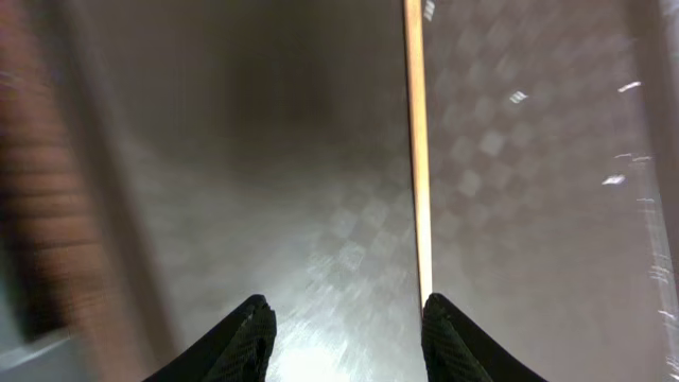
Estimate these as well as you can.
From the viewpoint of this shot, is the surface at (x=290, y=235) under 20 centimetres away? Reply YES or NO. YES
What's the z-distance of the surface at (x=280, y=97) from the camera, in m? 0.162
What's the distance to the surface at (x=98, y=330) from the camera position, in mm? 156
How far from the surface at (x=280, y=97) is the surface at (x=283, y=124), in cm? 1.3
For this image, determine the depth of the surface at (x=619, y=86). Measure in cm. 18.7
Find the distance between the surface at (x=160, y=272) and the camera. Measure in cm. 15.8
